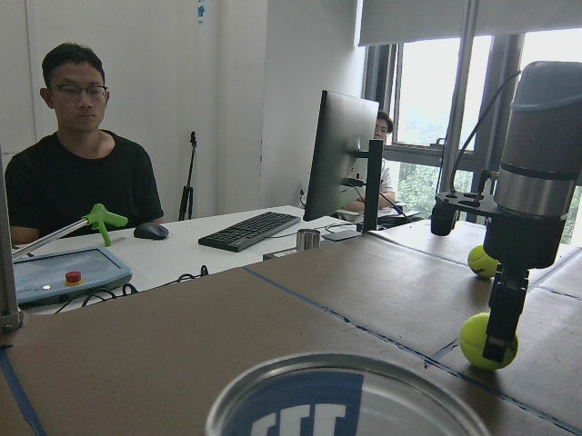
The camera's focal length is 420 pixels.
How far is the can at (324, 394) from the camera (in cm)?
46.4
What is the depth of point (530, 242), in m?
0.416
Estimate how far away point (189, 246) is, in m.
1.202
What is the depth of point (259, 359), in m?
0.520
